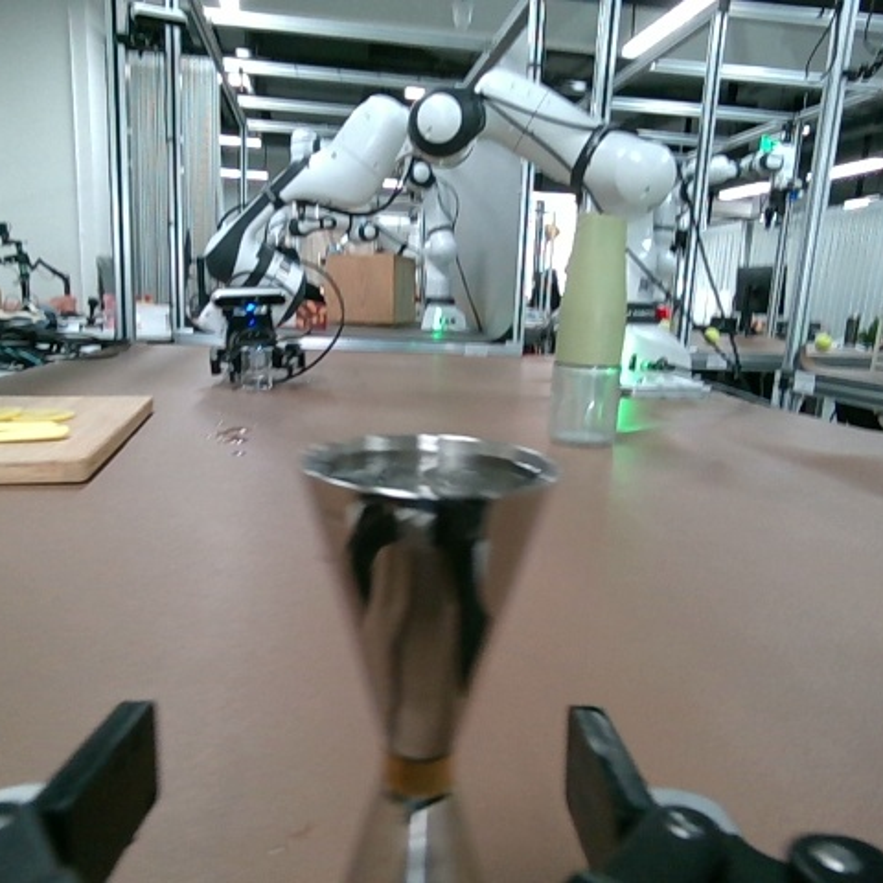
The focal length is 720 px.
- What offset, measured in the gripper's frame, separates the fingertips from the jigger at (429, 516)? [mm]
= 14 to the right; 53 up; 29 back
